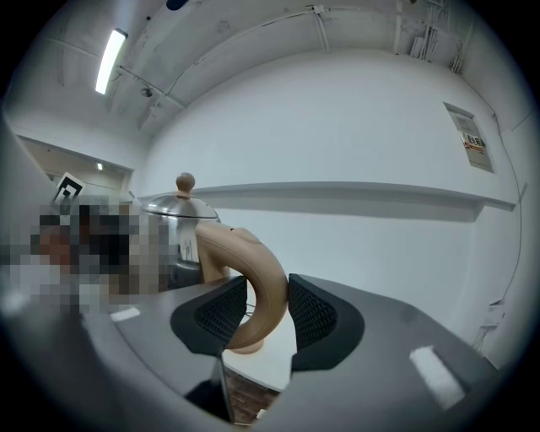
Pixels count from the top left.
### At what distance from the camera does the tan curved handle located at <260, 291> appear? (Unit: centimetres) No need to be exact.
10 centimetres

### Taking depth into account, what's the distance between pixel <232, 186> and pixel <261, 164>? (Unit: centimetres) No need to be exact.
26 centimetres

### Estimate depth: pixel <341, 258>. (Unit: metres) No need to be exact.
0.63 metres

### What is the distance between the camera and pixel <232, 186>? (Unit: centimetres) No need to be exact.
84 centimetres

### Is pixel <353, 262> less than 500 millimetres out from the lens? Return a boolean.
False

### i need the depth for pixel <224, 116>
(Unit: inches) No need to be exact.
37 inches

